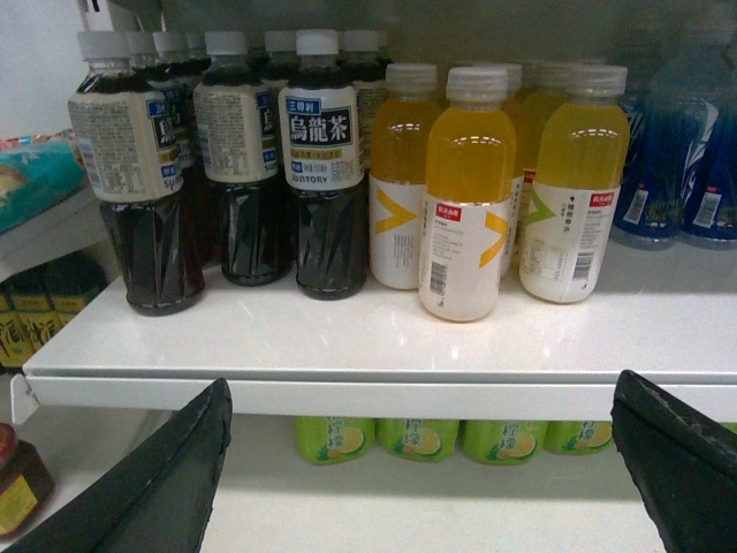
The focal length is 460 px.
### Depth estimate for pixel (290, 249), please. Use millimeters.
~440 millimeters

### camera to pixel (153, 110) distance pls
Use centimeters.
~32.5 centimeters

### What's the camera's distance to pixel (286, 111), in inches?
~13.3 inches

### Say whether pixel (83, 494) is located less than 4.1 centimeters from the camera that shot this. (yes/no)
no

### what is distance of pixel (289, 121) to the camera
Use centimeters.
~33.8 centimeters

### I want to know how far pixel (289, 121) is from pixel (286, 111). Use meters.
~0.008 meters

